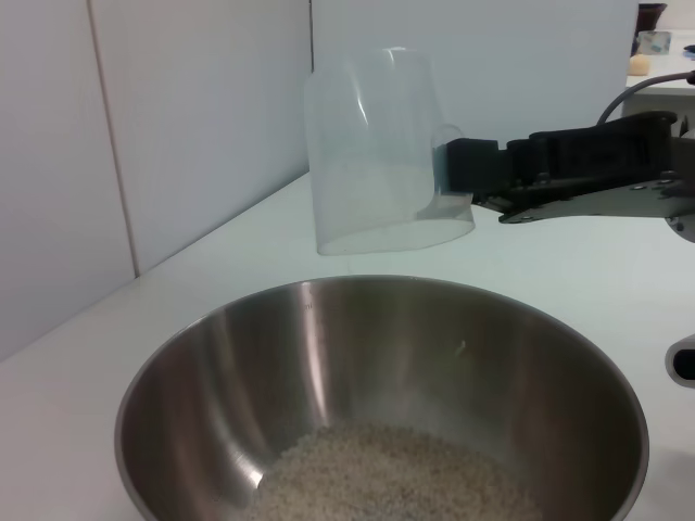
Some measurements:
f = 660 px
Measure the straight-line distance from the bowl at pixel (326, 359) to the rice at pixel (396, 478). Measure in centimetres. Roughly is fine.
8 centimetres

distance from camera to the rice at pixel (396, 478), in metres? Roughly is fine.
0.36 metres

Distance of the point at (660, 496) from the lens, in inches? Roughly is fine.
14 inches

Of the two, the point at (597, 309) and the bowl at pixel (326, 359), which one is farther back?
the point at (597, 309)

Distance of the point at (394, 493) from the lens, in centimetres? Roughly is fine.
35 centimetres

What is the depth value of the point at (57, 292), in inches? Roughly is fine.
20 inches

